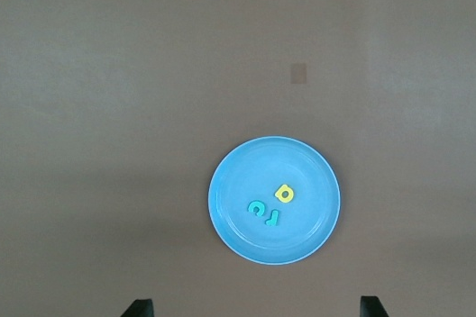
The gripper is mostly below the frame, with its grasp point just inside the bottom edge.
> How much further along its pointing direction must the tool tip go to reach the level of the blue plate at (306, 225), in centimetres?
38.4
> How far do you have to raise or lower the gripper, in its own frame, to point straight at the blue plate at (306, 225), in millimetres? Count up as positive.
-53
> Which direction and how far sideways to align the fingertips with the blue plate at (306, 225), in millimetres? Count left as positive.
-50
